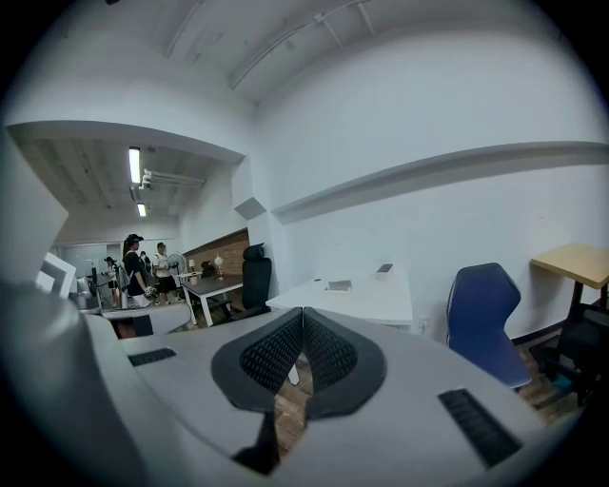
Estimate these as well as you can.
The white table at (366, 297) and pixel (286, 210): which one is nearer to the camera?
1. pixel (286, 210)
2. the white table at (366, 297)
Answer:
2
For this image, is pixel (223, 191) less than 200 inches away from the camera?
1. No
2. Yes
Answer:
2
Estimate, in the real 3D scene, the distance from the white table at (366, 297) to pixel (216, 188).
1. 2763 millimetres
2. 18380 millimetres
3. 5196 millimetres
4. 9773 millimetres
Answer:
1
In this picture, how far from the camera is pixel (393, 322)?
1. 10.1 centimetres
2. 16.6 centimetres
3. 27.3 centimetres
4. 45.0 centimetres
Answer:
4
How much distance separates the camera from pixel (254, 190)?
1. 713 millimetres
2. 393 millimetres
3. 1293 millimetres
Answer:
3
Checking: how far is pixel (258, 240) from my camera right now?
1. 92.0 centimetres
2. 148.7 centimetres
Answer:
2
